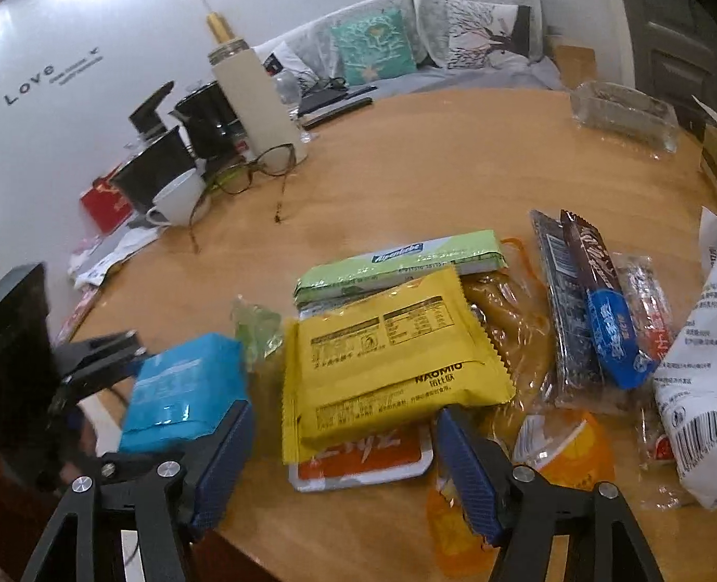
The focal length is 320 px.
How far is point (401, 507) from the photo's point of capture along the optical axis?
110 millimetres

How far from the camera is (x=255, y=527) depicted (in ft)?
0.39

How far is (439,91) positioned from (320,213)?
1.434 ft

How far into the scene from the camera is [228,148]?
1.806 feet

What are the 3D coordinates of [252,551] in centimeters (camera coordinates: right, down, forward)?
(-5.0, 12.3, 10.9)

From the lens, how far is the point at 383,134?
0.41 m

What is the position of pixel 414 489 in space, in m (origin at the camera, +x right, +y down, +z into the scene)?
(0.025, 0.082, 0.114)

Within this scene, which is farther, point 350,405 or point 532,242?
point 532,242

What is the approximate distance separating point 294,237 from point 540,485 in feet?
0.87

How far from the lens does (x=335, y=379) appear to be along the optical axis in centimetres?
13.3

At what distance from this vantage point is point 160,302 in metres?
0.30

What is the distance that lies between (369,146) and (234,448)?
15.42 inches

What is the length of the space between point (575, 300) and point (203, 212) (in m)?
0.46

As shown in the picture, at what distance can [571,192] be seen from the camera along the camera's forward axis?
214mm

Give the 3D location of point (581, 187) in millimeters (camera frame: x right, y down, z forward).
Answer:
(190, -94, 215)

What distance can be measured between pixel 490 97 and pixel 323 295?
47.2cm

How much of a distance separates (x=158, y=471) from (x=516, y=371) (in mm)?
135

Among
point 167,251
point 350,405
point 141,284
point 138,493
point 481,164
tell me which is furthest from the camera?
point 167,251

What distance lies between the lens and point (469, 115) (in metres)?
0.39

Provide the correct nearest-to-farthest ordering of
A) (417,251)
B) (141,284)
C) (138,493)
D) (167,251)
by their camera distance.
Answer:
(138,493) → (417,251) → (141,284) → (167,251)

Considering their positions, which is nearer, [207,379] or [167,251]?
[207,379]

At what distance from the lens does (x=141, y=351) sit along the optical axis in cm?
18.3

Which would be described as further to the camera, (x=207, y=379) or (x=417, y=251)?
(x=417, y=251)
